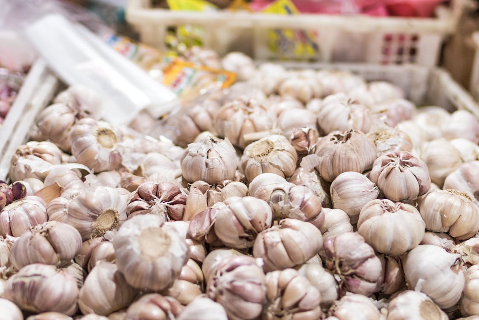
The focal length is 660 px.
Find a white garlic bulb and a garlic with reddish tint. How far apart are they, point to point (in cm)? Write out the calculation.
White garlic bulb: at (435, 274), depth ≈ 44.7 cm
Garlic with reddish tint: at (149, 251), depth ≈ 41.9 cm
Gap in the image plane ≈ 19.1 cm
Depth gap = 44.7 - 41.9 = 2.8 cm
Total distance = √(gap in the image plane² + depth gap²) = √(19.1² + 2.8²) = 19.3 cm
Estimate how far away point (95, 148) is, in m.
0.566
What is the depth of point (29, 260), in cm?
44.3
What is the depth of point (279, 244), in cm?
43.9
